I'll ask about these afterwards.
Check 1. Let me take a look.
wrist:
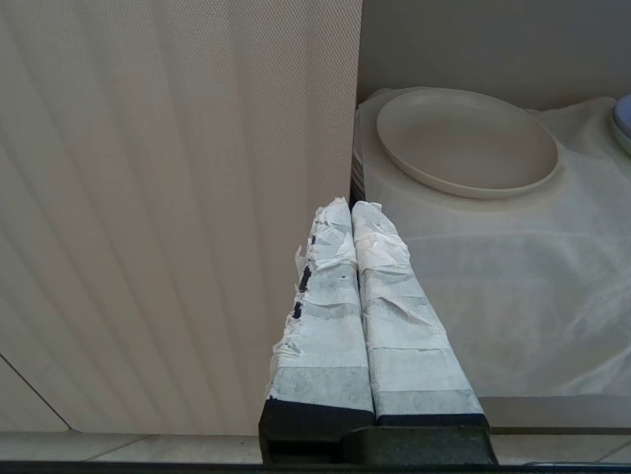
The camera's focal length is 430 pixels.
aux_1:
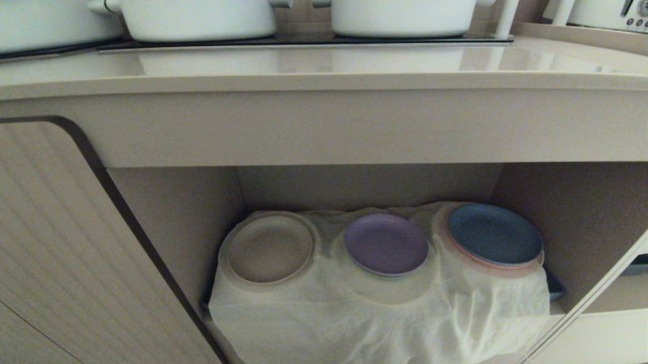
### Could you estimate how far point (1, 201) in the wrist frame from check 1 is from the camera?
Depth: 32.3 cm.

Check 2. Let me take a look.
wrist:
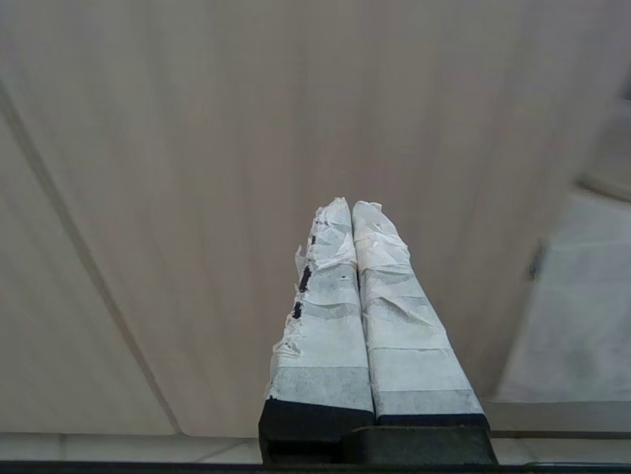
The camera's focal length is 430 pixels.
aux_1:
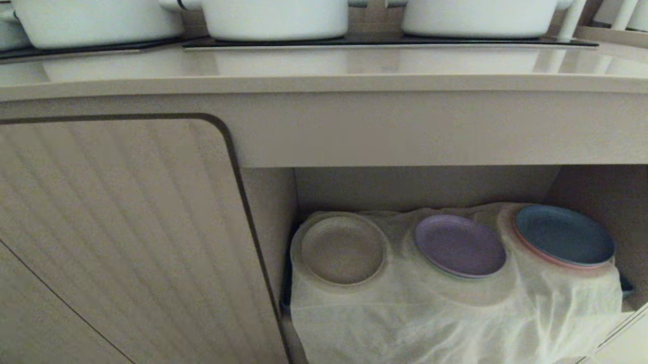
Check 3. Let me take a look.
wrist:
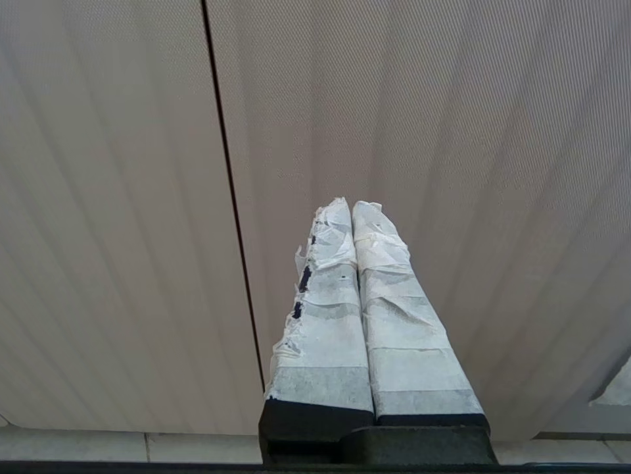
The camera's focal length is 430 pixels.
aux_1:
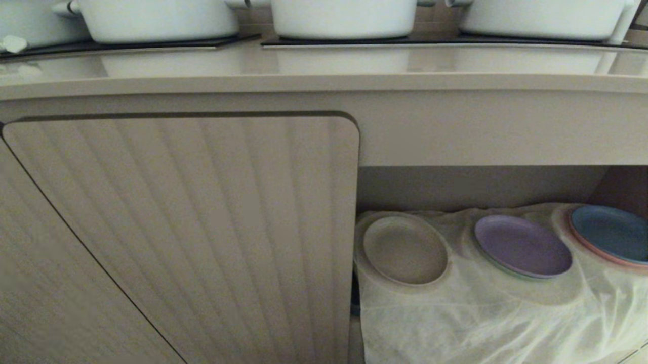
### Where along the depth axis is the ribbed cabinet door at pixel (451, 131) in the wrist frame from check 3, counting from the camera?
It's 28.3 cm away.

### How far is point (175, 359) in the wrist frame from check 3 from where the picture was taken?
Estimated at 47.9 cm.

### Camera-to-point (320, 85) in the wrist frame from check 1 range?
26.2 cm from the camera.

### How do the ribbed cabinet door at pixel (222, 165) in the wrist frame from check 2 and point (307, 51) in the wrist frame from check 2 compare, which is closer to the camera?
Point (307, 51) in the wrist frame from check 2.

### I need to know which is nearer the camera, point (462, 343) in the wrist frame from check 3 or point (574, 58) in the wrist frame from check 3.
Point (574, 58) in the wrist frame from check 3 is closer to the camera.

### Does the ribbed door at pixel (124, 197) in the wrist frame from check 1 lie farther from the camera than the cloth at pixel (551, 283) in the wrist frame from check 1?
No.

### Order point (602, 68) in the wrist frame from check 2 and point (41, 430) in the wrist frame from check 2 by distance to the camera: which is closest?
Point (602, 68) in the wrist frame from check 2 is closest.

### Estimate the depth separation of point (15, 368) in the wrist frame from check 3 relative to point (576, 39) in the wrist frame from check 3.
25.0 cm farther.

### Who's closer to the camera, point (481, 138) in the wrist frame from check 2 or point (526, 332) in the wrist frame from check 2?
That's point (481, 138) in the wrist frame from check 2.

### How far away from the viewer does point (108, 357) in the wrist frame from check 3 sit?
The depth is 47.6 cm.

